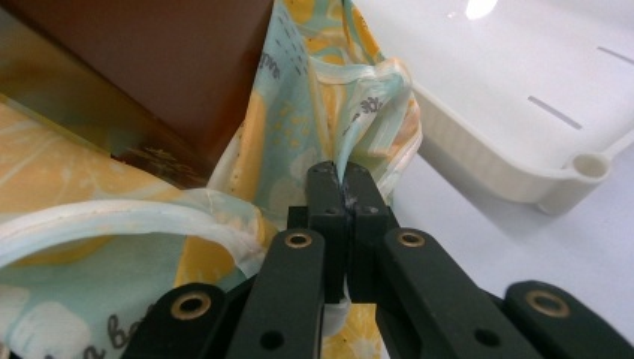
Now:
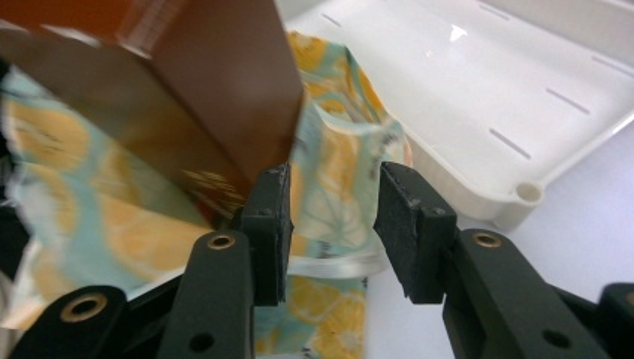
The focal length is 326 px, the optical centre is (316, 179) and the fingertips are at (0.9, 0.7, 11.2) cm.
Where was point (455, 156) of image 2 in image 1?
[487, 128]
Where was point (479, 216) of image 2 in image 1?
[519, 197]
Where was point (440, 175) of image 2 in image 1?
[472, 149]
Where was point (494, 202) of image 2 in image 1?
[543, 179]
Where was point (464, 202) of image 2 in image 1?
[502, 180]
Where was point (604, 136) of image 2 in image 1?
out of view
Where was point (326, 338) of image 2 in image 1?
[336, 347]
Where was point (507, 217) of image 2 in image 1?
[558, 198]
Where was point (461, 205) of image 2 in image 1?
[497, 184]
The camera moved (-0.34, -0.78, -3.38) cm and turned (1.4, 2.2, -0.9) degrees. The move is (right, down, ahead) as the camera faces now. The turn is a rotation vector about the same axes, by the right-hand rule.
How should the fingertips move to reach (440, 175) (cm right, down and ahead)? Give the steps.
In image 1: (472, 149)
Lens distortion: small
Corrected for the turn = (472, 149) rotated by (-1.4, -2.2, 0.9) degrees = (457, 160)
Shift in x = 457 - 440 = 17 px
Pixels from centre = 457 - 316 = 141 px
Depth = (focal length × move right - pixels from centre × move ahead) / shift = (326 × (-0.34) - 141 × (-3.38)) / 17 = (-110.84 - (-476.58)) / 17 = 365.74 / 17 = 21.5 cm
Right of the camera = (x - centre x) × depth / focal length = (440 - 316) × 21.5 / 326 = 8.2 cm
Down from the camera = (y - centre y) × depth / focal length = (175 - 179) × 21.5 / 326 = -0.3 cm
Offset = (right, down, depth) - fingertips = (8.2, -0.3, 21.5) - (0.9, 0.7, 11.2) = (7.3, -1.0, 10.3) cm
Between the fingers? no
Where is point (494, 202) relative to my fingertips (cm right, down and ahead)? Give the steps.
In image 1: (543, 179)
Lens distortion: small
Corrected for the turn = (543, 179) rotated by (-1.4, -2.2, 0.9) degrees = (525, 190)
Shift in x = 525 - 494 = 31 px
Pixels from centre = 525 - 316 = 209 px
Depth = (focal length × move right - pixels from centre × move ahead) / shift = (326 × (-0.34) - 209 × (-3.38)) / 31 = (-110.84 - (-706.42)) / 31 = 595.58 / 31 = 19.2 cm
Right of the camera = (x - centre x) × depth / focal length = (494 - 316) × 19.2 / 326 = 10.5 cm
Down from the camera = (y - centre y) × depth / focal length = (202 - 179) × 19.2 / 326 = 1.4 cm
Offset = (right, down, depth) - fingertips = (10.5, 1.4, 19.2) - (0.9, 0.7, 11.2) = (9.6, 0.7, 8.0) cm
Between the fingers? no
